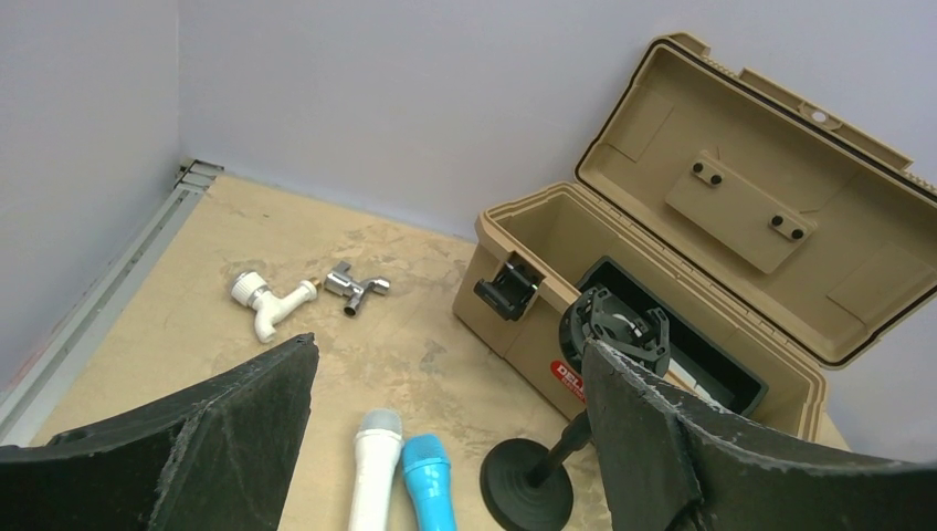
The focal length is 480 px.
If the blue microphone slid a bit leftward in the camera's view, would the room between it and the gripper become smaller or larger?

larger

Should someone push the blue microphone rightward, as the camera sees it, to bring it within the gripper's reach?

yes

